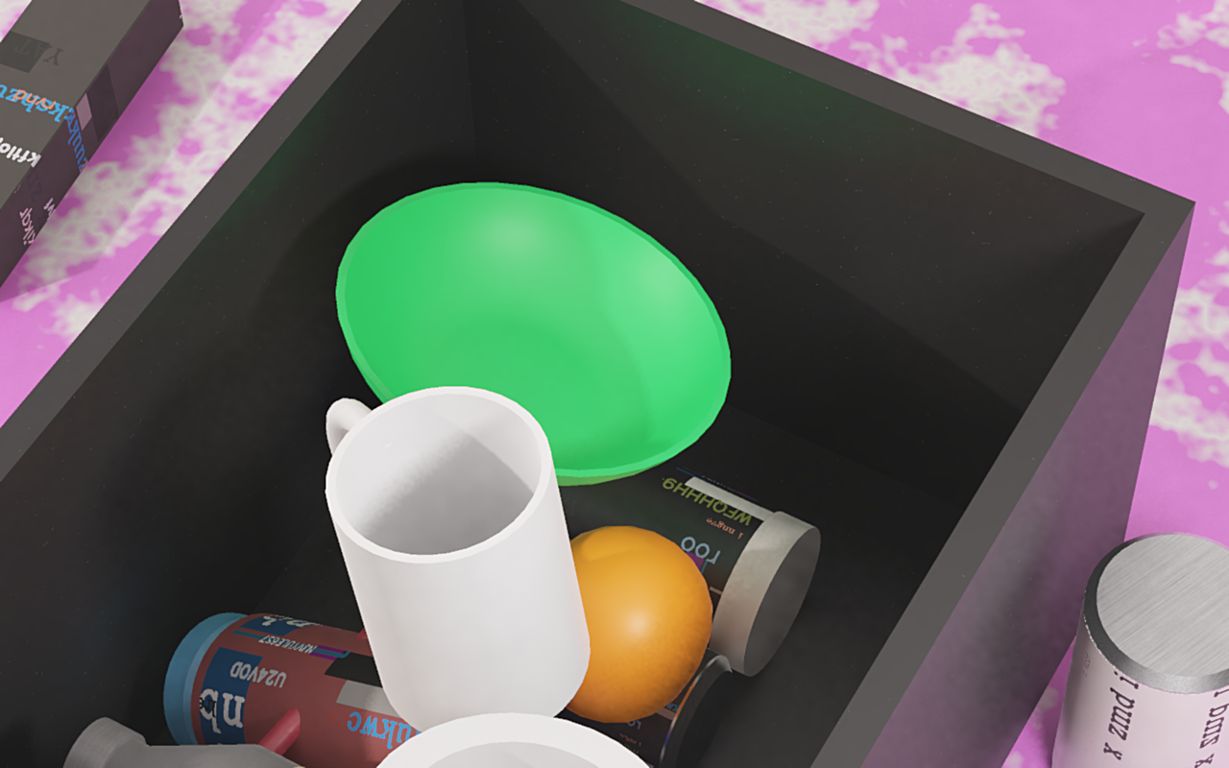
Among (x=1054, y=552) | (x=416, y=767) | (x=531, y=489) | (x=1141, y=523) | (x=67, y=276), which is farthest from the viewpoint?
(x=67, y=276)

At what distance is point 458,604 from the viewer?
3.064 ft

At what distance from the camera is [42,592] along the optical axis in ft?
3.344

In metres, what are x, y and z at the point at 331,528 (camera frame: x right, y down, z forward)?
(-0.114, 0.058, 1.209)

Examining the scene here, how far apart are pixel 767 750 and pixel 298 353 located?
23.3 cm

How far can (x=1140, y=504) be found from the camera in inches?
47.71

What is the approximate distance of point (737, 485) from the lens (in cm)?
121.8

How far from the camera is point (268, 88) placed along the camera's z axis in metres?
1.354

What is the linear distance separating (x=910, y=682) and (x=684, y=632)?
155 mm

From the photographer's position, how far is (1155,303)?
1.030 metres

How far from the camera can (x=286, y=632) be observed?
1.075 m

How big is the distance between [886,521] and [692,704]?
14.6 cm

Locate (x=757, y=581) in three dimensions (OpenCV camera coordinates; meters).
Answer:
(0.053, 0.074, 1.120)

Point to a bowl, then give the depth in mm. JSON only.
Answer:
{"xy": [538, 321], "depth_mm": 1106}

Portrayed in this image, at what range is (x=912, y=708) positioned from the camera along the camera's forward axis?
93.1 cm

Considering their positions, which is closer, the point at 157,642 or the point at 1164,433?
the point at 157,642

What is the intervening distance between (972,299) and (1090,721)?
0.160 meters

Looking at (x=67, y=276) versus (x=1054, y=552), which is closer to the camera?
(x=1054, y=552)
